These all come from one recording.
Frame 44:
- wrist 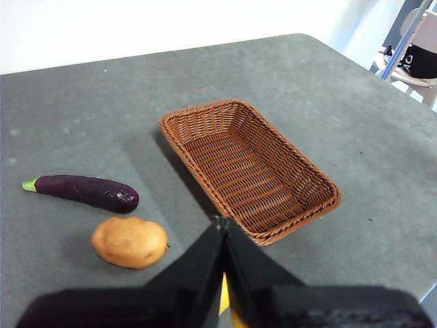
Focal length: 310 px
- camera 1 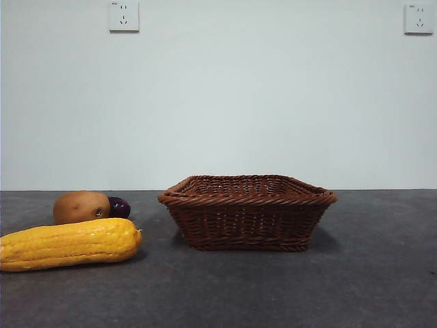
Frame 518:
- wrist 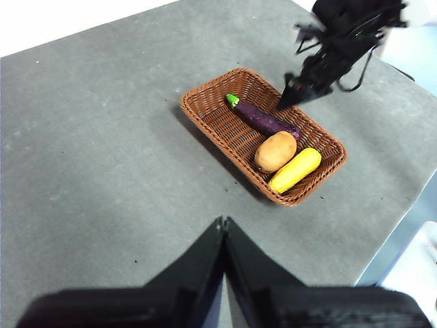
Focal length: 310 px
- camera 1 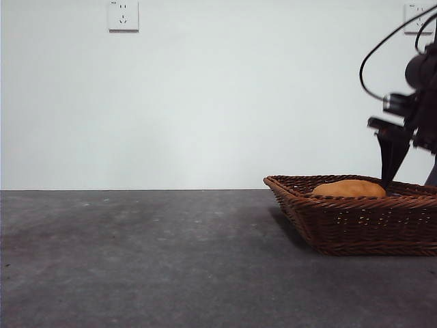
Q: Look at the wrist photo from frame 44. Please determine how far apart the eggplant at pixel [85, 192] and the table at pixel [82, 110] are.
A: Approximately 9.8 inches
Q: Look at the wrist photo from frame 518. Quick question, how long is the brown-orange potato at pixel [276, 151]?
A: Approximately 3.5 inches
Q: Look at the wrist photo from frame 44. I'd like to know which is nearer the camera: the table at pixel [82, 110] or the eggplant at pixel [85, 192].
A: The eggplant
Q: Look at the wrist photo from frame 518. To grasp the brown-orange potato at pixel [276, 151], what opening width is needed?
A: Approximately 2.2 inches
